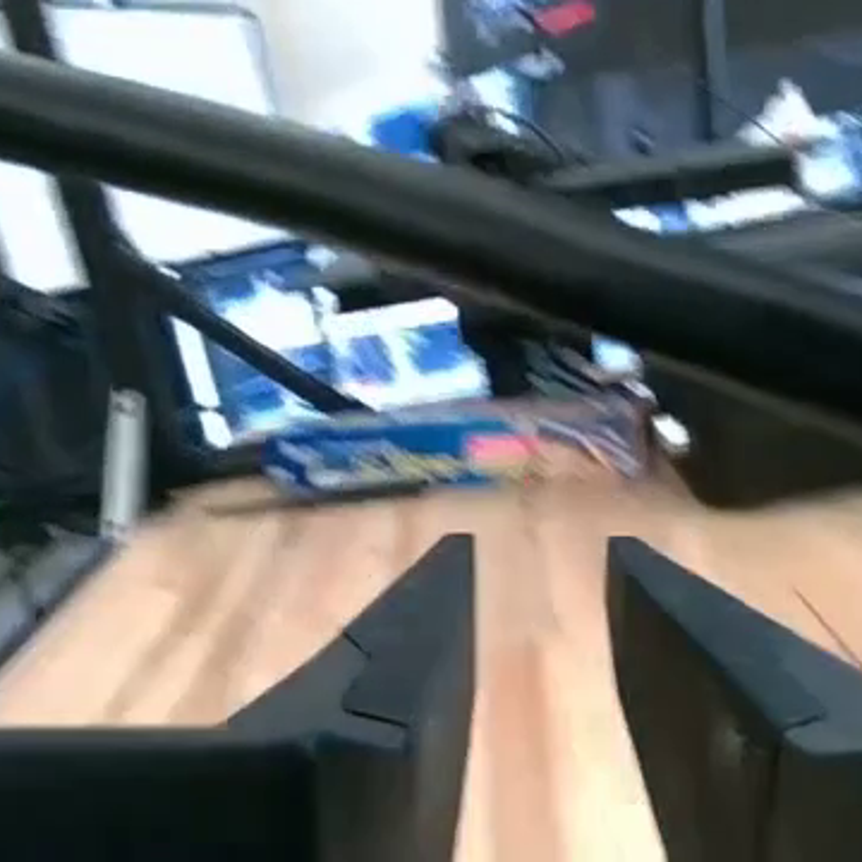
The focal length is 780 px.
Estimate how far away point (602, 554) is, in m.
0.510
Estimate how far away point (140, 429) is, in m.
0.747
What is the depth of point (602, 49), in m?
2.054
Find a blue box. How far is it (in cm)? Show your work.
Location: (475, 444)
Endpoints: (452, 406), (456, 484)
Size in pixels = √((456 − 452)² + (484 − 406)²) = 78 px
Actual size ≈ 6.7 cm
Distance from the camera = focal length × actual size / size in pixels = 780 × 6.7 / 78 = 67.0 cm
